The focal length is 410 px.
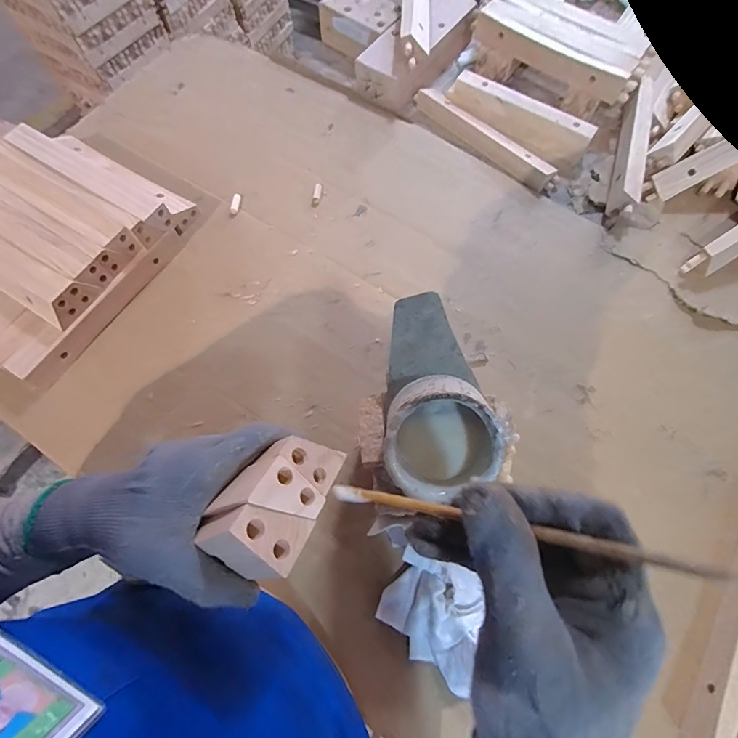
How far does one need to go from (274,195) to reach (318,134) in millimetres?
131

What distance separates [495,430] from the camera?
28.2 centimetres

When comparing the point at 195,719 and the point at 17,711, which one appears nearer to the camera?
the point at 17,711

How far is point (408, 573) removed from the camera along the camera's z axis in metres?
0.413

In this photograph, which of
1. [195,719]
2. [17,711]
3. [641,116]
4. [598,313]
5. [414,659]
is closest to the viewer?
[17,711]

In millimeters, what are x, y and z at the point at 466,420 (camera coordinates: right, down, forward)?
(79, 42, 328)

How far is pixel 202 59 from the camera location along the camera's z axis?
2.294 ft

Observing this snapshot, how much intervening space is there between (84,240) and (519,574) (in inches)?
21.89

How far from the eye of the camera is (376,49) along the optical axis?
636 mm

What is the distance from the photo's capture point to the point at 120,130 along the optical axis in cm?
64.4

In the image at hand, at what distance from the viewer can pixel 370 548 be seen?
0.426 m

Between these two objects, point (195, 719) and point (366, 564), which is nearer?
point (195, 719)

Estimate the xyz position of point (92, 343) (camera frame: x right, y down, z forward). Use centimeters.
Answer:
(-35.5, -3.3, 52.2)

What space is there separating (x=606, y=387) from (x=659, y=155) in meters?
0.352

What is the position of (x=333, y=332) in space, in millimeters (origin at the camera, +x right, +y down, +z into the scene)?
(-45, -47, 523)

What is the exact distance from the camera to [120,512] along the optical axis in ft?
0.752

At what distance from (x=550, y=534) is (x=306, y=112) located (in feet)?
2.289

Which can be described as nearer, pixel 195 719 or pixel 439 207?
pixel 195 719

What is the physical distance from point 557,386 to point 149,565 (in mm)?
457

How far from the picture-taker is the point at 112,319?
0.527 meters

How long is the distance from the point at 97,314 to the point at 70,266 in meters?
0.065

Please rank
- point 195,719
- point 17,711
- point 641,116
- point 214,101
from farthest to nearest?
point 214,101 > point 641,116 > point 195,719 > point 17,711

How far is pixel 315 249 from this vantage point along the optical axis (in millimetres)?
567
